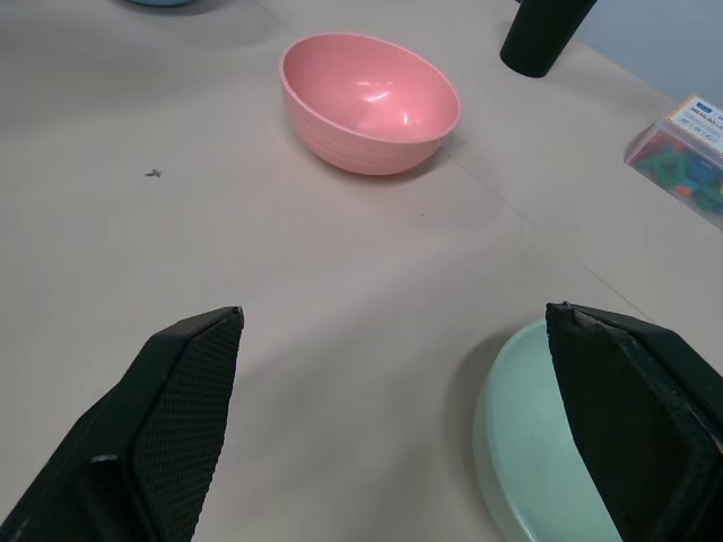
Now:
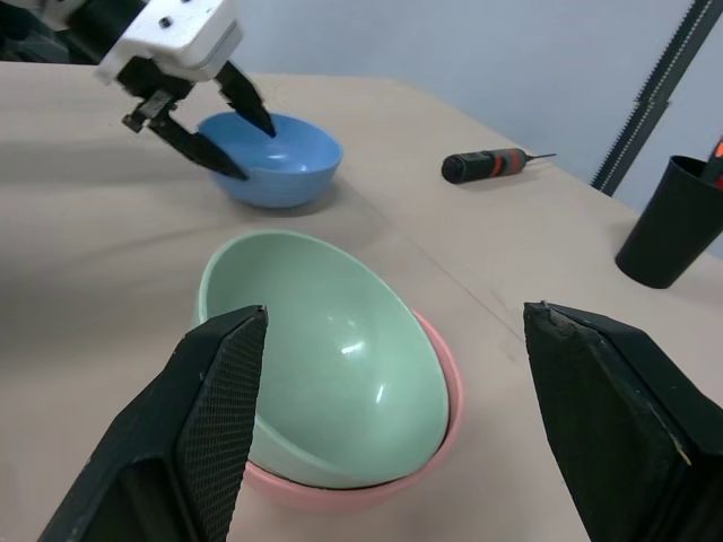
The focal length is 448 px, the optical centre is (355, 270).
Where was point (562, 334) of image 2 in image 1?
on the gripper
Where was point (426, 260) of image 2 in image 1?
hidden
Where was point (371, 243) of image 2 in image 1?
[261, 42]
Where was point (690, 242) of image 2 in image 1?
[561, 26]
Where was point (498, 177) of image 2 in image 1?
out of view
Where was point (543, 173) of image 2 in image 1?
out of view
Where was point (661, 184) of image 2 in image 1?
out of view
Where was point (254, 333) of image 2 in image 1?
on the gripper
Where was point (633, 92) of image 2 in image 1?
out of view
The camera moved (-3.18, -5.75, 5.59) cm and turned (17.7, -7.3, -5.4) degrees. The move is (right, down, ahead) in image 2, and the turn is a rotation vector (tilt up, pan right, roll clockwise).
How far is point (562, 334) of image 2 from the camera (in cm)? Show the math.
Same point in image 1: it moves with the camera, so can't triangulate
Depth by eye ≈ 8.2 cm
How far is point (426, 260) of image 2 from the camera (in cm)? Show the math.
Same point in image 1: hidden, so can't triangulate
Depth by eye ≈ 41.6 cm
